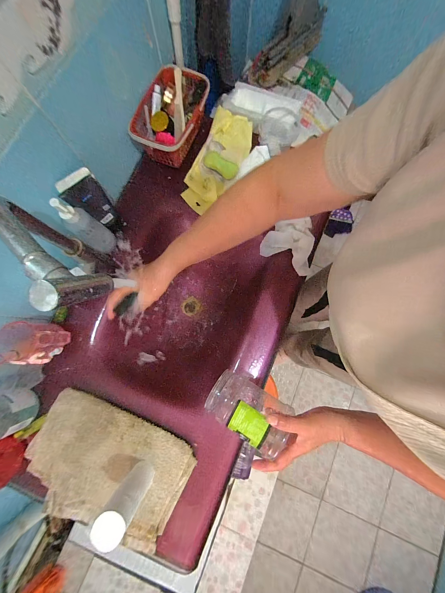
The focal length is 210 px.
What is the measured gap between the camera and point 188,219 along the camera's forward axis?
0.575 m

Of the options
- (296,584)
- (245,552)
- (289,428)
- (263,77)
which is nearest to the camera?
(289,428)

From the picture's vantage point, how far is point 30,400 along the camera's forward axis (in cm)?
43.8

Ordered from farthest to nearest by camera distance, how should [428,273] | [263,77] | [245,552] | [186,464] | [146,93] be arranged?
[245,552] → [263,77] → [146,93] → [186,464] → [428,273]

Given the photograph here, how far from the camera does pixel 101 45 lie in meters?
0.417

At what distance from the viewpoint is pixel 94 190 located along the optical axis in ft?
1.406

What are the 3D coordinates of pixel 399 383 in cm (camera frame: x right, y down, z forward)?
(17.9, 8.8, 21.5)

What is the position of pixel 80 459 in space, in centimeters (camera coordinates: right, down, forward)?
(-29.3, 33.6, 43.8)

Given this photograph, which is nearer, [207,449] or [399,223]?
[399,223]

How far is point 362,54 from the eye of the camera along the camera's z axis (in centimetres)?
81.3

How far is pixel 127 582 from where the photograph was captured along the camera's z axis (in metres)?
0.874

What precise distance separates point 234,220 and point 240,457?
0.582 meters

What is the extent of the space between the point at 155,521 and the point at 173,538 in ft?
0.169

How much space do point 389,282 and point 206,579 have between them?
135.8 cm

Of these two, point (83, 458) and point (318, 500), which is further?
point (318, 500)

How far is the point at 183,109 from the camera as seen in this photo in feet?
1.673

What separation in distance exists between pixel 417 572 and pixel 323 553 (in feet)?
1.521

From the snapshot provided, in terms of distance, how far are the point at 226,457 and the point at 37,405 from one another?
0.424 meters

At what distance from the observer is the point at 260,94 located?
59.8 centimetres

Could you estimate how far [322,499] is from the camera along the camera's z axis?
1185mm

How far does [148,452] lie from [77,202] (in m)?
0.525

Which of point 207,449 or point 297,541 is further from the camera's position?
point 297,541

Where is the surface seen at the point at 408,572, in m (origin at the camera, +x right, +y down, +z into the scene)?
(0.954, 1.413, 1.088)
